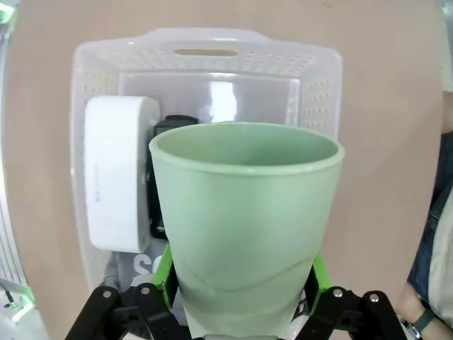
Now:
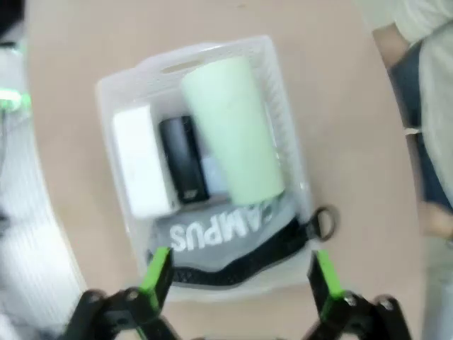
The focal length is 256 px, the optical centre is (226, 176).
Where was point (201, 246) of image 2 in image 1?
hidden
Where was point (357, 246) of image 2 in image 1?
hidden
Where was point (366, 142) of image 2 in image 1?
[389, 218]
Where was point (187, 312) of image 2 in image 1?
hidden
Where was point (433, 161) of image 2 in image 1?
[435, 253]
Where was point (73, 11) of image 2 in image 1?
out of view
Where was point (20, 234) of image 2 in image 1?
out of view
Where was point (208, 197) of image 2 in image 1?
hidden
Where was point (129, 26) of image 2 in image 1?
out of view
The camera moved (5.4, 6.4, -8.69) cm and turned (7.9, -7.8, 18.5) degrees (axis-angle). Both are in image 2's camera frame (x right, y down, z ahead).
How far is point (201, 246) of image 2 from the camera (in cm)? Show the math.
Same point in image 1: hidden, so can't triangulate
Depth by eye ≈ 31.7 cm
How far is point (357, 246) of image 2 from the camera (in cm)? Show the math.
Same point in image 1: hidden, so can't triangulate
Depth by eye ≈ 34.0 cm
